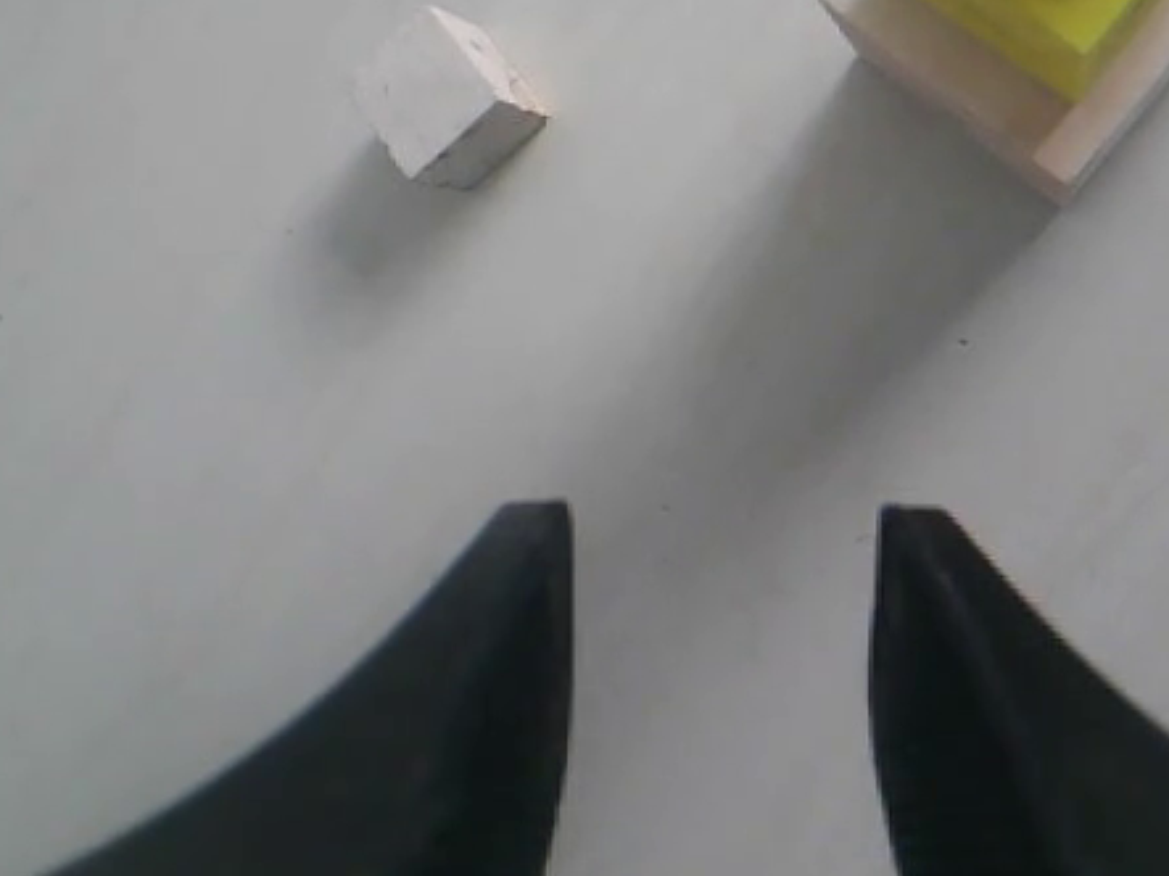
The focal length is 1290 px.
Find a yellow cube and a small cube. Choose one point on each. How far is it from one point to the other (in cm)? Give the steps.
Yellow cube: pixel (1056, 17), depth ~ 25.3 cm
Small cube: pixel (442, 96), depth ~ 39.5 cm
Gap across the image ~ 15.0 cm
Depth gap = 39.5 - 25.3 = 14.2 cm
Straight-line distance = sqrt(gap across the image**2 + depth gap**2) = sqrt(15.0**2 + 14.2**2) = 20.7 cm
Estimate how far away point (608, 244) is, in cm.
42.3
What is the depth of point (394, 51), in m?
0.401
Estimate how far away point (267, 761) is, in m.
0.076
